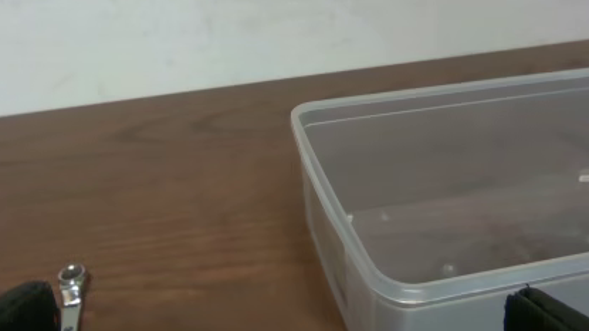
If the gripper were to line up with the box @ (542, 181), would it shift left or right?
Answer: right
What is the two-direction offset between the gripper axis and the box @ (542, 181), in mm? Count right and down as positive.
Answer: (233, 136)
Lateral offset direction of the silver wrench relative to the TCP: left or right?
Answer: left
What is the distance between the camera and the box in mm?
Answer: 412
